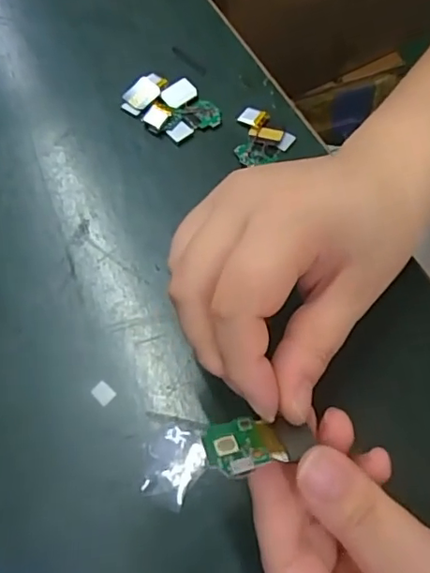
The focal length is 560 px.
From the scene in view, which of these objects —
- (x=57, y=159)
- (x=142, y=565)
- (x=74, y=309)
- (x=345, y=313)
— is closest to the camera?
(x=345, y=313)

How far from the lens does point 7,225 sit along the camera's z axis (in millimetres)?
330

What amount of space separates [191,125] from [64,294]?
133 millimetres

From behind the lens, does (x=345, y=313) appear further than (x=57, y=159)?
No

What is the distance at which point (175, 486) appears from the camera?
0.268m

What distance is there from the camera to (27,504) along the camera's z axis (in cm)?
26.9

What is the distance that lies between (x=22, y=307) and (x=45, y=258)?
3.0cm

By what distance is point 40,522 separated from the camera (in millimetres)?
267

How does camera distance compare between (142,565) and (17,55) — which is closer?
(142,565)

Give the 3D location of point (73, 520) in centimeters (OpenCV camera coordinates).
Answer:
(-6.2, 10.0, 26.6)

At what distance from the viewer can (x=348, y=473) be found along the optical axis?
18.8 cm

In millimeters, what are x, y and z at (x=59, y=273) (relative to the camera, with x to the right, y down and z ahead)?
(-86, -9, 313)

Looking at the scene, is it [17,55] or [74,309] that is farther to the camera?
[17,55]

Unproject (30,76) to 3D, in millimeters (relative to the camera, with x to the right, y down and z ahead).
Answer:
(-127, -145, 367)

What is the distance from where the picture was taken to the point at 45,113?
0.356 m

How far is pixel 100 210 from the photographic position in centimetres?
32.8

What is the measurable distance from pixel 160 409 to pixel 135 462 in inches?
0.99

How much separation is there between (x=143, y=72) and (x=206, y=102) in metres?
0.051

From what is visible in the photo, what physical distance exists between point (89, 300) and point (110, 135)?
112mm

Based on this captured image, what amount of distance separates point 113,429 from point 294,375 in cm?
11.2

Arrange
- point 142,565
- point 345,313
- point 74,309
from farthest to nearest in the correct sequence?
point 74,309 → point 142,565 → point 345,313

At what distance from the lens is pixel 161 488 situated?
0.882 feet

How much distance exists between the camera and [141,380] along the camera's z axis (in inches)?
11.35
